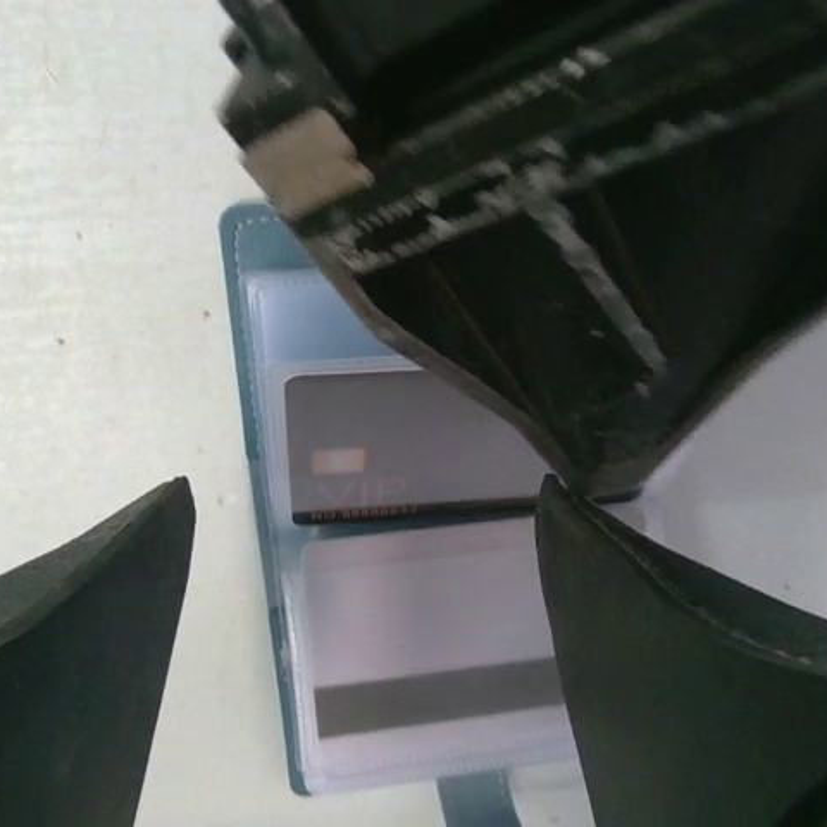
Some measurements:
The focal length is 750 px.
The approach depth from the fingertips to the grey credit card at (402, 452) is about 2 cm.
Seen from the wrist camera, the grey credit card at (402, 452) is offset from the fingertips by 1 cm to the right.
